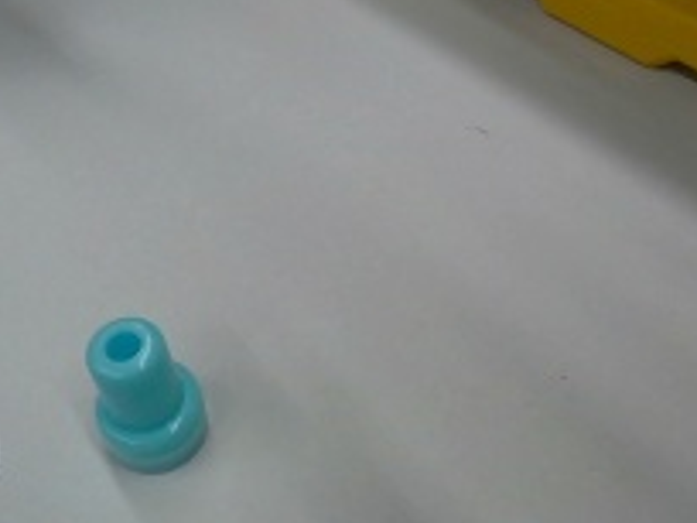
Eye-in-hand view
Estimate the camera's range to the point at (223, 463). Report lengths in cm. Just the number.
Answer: 17.6
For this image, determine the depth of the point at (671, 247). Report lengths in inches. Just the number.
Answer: 8.6
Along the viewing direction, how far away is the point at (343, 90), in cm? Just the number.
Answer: 27.0
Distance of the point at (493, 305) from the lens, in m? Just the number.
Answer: 0.205
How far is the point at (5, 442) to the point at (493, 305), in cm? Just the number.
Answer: 13.3
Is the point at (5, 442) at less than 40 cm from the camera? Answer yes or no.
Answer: Yes.
